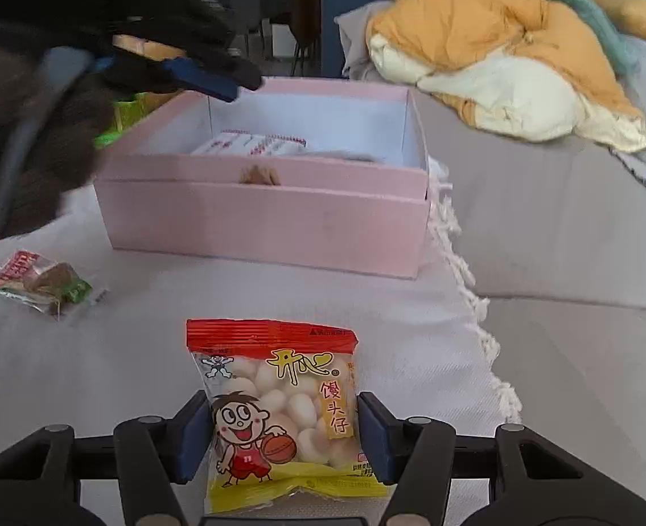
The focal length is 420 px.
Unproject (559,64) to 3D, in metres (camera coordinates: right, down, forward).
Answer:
(0.470, -0.396, 0.678)

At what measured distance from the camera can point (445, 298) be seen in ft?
0.774

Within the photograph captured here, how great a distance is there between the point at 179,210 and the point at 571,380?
315 mm

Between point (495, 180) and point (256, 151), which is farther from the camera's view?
point (495, 180)

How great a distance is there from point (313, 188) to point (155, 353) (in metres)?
0.117

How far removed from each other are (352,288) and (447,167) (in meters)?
0.417

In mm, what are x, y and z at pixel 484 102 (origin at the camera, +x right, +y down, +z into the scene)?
(301, -298, 708)

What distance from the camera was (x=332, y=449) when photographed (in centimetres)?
11.6

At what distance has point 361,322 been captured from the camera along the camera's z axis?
0.219 meters

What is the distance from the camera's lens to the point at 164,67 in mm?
184

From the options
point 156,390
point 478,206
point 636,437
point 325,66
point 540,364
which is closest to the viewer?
point 156,390

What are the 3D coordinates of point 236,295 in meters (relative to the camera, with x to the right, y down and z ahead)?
(-0.048, 0.018, 0.231)

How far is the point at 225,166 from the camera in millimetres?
223

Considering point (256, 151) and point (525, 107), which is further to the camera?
point (525, 107)

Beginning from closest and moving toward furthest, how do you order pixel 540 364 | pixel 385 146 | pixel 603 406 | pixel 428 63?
pixel 603 406 < pixel 540 364 < pixel 385 146 < pixel 428 63

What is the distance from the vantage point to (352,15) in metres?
1.328

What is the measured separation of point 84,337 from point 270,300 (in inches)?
4.11

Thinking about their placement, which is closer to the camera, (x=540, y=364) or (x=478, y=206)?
(x=540, y=364)

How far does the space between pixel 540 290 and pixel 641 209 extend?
331 millimetres

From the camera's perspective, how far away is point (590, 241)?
1.524 feet

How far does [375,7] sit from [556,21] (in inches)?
26.95

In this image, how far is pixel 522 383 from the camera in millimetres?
292

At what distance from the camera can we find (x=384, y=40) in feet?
3.127
